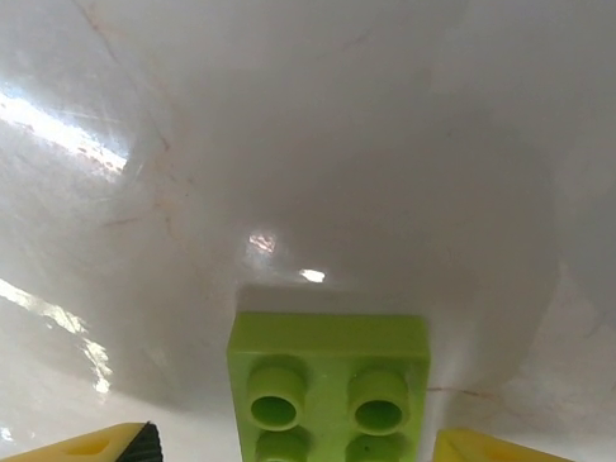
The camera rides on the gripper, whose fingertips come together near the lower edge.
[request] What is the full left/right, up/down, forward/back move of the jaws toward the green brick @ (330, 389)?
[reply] 5 mm to the right; 19 mm up; 6 mm back
